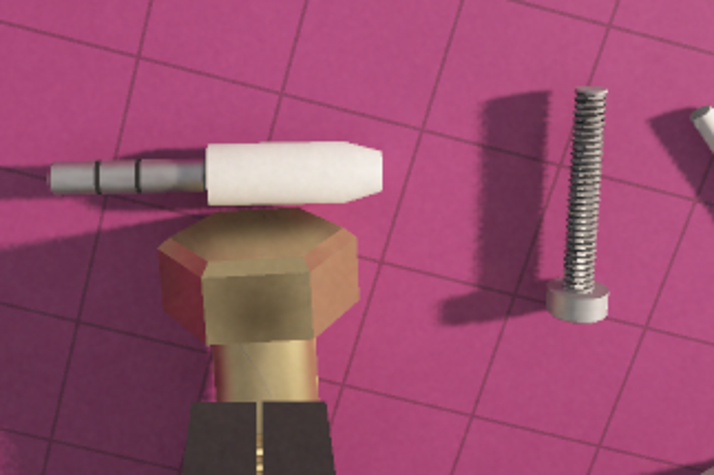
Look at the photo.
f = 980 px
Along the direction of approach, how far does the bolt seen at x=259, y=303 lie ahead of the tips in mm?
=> Approx. 15 millimeters.
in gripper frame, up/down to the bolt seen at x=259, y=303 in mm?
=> Up by 13 millimeters.
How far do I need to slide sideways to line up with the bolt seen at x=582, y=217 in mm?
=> Right by 61 millimeters.
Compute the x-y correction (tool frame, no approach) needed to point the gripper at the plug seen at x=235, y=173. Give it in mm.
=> Left by 4 millimeters, then up by 30 millimeters.
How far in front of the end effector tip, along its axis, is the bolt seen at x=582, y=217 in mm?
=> Approx. 38 millimeters.
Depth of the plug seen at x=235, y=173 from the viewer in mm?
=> Approx. 177 millimeters.
